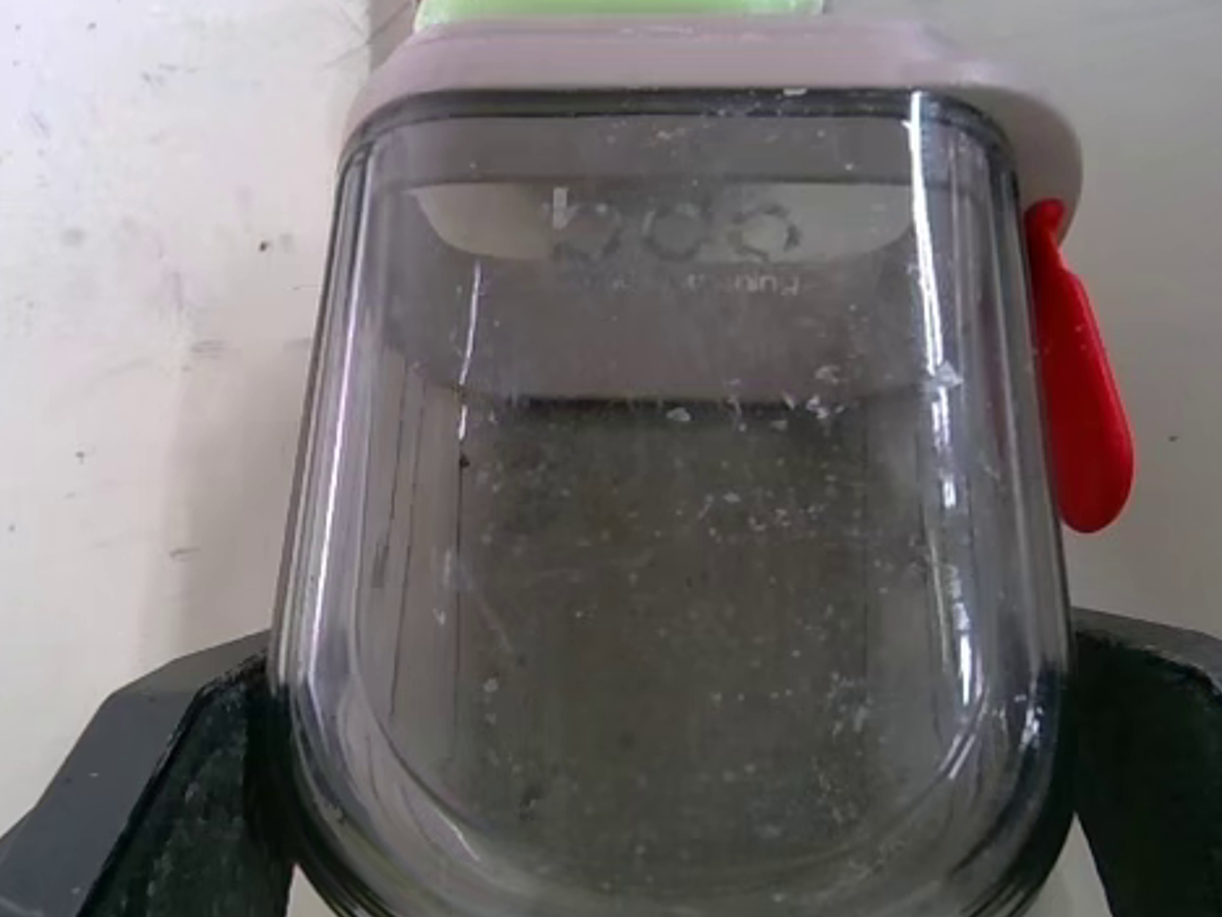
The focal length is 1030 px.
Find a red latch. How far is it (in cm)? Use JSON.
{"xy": [1090, 434], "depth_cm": 9.9}
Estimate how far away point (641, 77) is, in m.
0.096
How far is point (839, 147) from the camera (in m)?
0.093
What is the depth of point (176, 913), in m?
0.068
